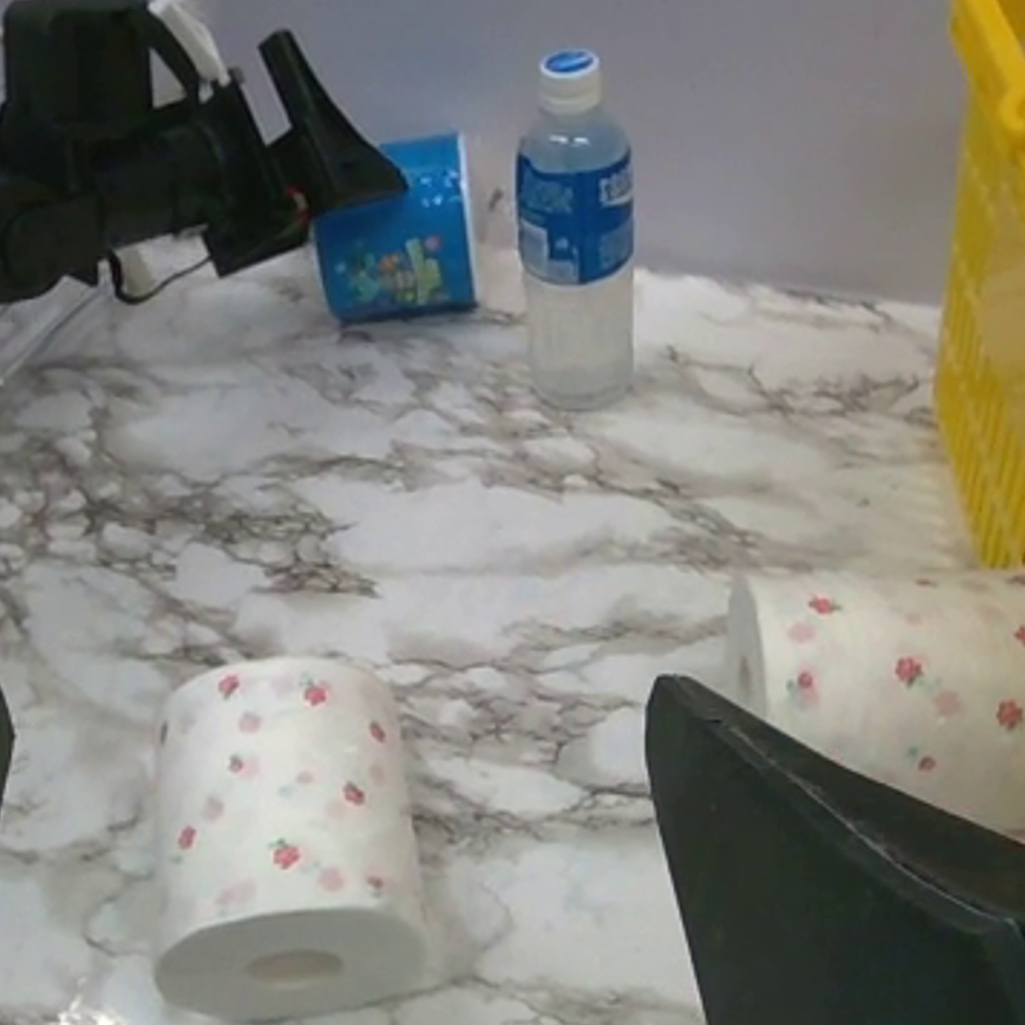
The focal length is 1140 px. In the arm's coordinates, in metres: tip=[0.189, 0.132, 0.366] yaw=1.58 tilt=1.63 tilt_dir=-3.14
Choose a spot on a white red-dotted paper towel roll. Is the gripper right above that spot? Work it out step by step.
White red-dotted paper towel roll: at (289, 868)
Going straight down, the gripper lands: below the picture
Error right in the picture ≈ -0.060 m
Error up in the picture ≈ 0.114 m
Picture right, in the arm's axes = (cos(yaw), sin(yaw)) = (cos(1.58), sin(1.58)) = (-0.009, 1.000)
Picture up, in the arm's axes = (-sin(yaw), cos(yaw)) = (-1.000, -0.009)
Move = error right · picture right + error up · picture up = -0.060 · (-0.009, 1.000) + 0.114 · (-1.000, -0.009) = (-0.113, -0.061) m
Target = tip + move = (0.189, 0.132) + (-0.113, -0.061) = (0.076, 0.071) m
Length of the move = √((-0.113)² + (-0.061)²) = 0.128 m
Lined up (within 0.02 m)? 0.128 ≥ 0.02, so no
